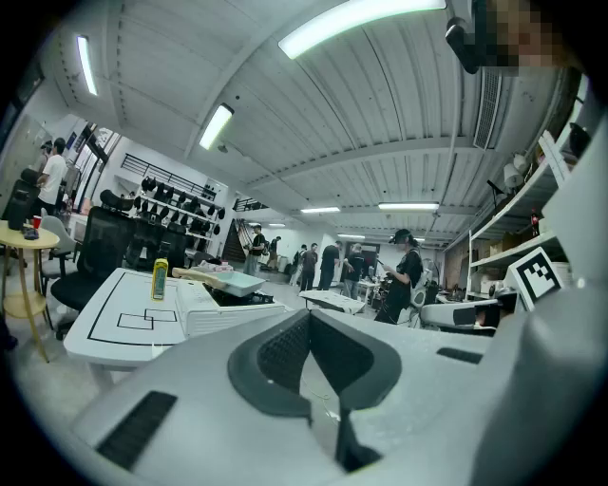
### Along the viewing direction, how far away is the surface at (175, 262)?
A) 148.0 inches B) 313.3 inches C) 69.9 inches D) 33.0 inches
C) 69.9 inches

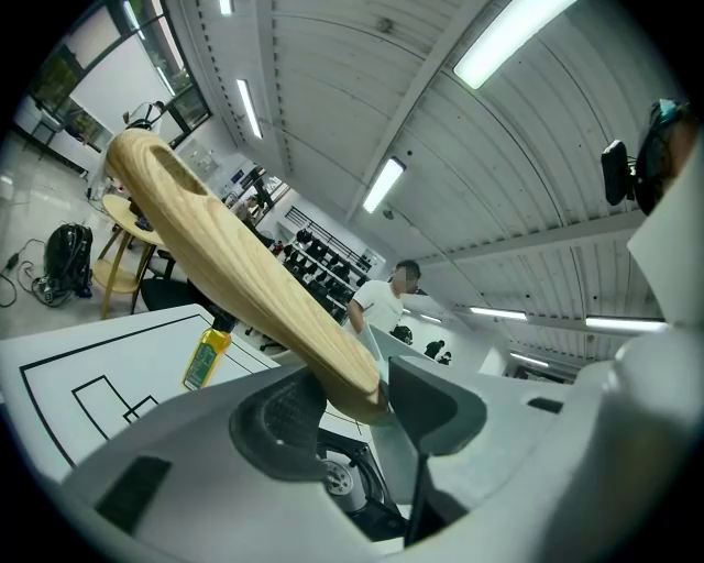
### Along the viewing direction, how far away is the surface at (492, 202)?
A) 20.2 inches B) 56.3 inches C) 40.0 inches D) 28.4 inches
B) 56.3 inches

